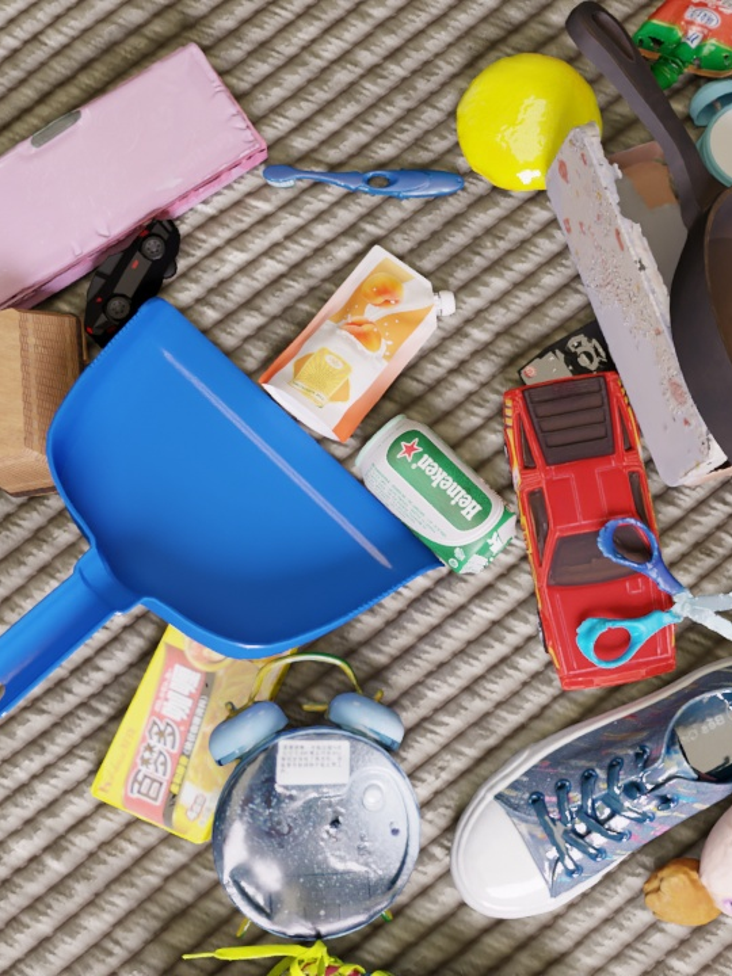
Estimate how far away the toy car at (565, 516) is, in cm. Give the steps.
Endpoints: (561, 379), (619, 685)
Actual size ≈ 18.9 cm
Size in the image = √((619 - 561)² + (685 - 379)²) = 311 px
Focal length ≈ 1240 px
Depth = focal length × actual size / size in the image = 1240 × 18.9 / 311 = 75.4 cm
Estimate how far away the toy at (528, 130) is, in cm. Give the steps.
Endpoints: (571, 65), (473, 171)
Actual size ≈ 9.3 cm
Size in the image = √((571 - 473)² + (171 - 65)²) = 144 px
Depth = focal length × actual size / size in the image = 1240 × 9.3 / 144 = 80.1 cm
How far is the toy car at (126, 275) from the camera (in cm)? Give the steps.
Endpoints: (83, 323), (178, 229)
Actual size ≈ 8.5 cm
Size in the image = √((178 - 83)² + (323 - 229)²) = 134 px
Depth = focal length × actual size / size in the image = 1240 × 8.5 / 134 = 78.7 cm
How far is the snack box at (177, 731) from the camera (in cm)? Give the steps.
Endpoints: (267, 659), (185, 840)
Actual size ≈ 12.0 cm
Size in the image = √((267 - 185)² + (840 - 659)²) = 199 px
Depth = focal length × actual size / size in the image = 1240 × 12.0 / 199 = 74.8 cm
